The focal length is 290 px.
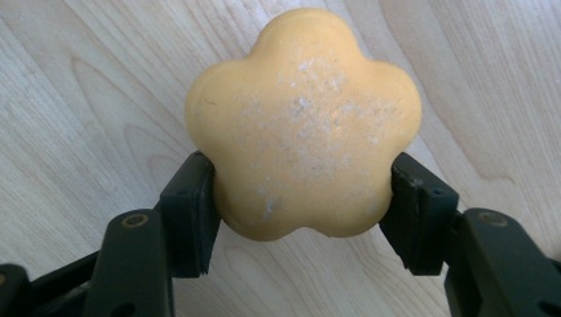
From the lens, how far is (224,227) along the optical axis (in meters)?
0.128

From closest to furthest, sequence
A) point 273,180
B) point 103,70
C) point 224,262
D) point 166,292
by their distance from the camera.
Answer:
point 166,292
point 273,180
point 103,70
point 224,262

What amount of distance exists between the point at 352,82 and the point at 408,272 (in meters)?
0.117

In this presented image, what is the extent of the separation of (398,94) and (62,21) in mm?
119

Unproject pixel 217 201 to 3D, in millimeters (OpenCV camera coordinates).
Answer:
(-17, 12, 77)

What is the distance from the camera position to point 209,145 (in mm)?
69

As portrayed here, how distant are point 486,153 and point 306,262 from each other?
0.099 metres

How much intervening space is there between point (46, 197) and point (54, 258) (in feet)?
0.089

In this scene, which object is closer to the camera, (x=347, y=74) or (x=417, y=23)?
(x=347, y=74)

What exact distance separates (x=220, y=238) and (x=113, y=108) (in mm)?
69

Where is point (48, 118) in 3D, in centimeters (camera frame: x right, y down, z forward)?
(-9.0, -1.5, 11.0)

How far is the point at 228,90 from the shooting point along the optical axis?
6.5 centimetres

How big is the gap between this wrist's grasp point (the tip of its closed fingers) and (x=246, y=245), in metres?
0.045

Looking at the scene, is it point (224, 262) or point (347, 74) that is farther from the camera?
point (224, 262)

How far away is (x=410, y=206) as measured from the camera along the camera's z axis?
0.072m

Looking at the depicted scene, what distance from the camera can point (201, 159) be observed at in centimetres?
8.1

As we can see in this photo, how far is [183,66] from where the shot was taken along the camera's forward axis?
0.112 m

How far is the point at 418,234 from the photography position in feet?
0.229

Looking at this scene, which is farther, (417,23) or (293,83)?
(417,23)

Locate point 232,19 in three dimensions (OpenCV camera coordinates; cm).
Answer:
(-1.8, -5.4, 11.1)

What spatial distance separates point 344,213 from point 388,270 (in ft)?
0.290

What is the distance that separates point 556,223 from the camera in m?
0.146

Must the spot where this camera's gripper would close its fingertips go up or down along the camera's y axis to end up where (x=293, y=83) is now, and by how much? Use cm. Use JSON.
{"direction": "up", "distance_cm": 2.3}

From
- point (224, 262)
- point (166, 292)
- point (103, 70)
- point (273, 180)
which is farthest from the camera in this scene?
point (224, 262)

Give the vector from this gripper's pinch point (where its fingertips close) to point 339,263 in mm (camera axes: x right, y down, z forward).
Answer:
(20, 44, 26)

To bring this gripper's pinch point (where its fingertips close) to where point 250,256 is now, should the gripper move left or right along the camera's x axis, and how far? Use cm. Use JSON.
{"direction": "left", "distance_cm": 2.2}

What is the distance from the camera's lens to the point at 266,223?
0.072 metres
